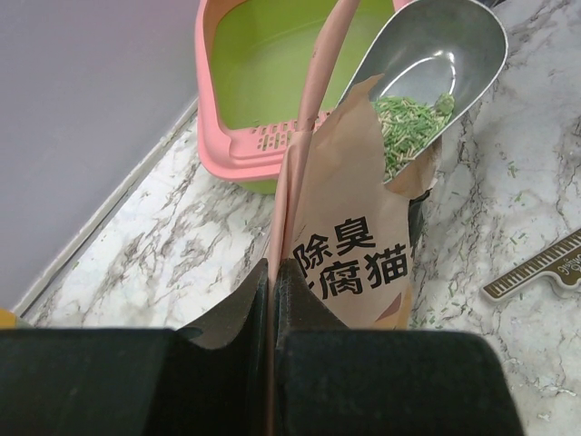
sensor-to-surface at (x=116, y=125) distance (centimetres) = 52.4
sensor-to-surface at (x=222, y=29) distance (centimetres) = 53.9
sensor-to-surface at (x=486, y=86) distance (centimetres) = 22.4
